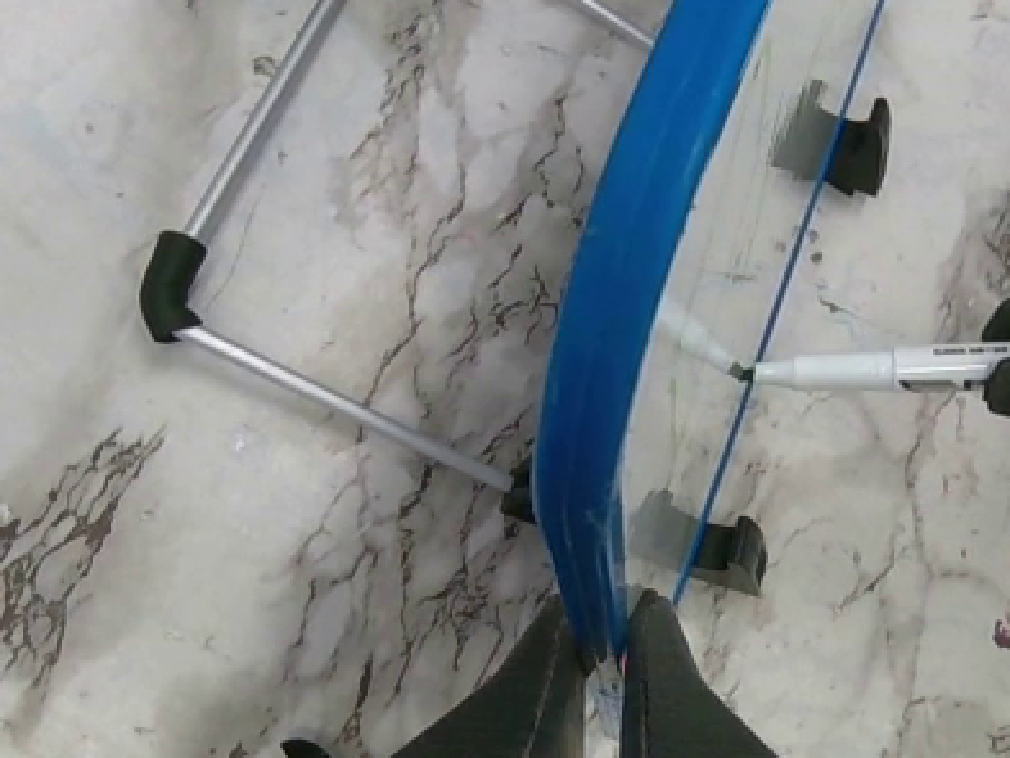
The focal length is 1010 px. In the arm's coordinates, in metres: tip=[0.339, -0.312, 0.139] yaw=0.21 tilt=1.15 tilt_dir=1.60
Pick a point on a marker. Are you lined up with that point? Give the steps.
Marker: at (941, 366)
Going straight down, the gripper lands at: (451, 670)
Gap right in the image ≈ 0.078 m
Gap up in the image ≈ 0.057 m
Image right, in the arm's axes = (cos(yaw), sin(yaw)) = (cos(0.21), sin(0.21)) = (0.978, 0.208)
Image up, in the arm's axes = (-sin(yaw), cos(yaw)) = (-0.208, 0.978)
Move = gap right × image right + gap up × image up = 0.078 × (0.978, 0.208) + 0.057 × (-0.208, 0.978) = (0.064, 0.072) m
New position = tip + move = (0.339, -0.312) + (0.064, 0.072) = (0.403, -0.240) m
Distance to move = √(0.064² + 0.072²) = 0.096 m
Lined up (within 0.02 m)? 0.096 ≥ 0.02, so no
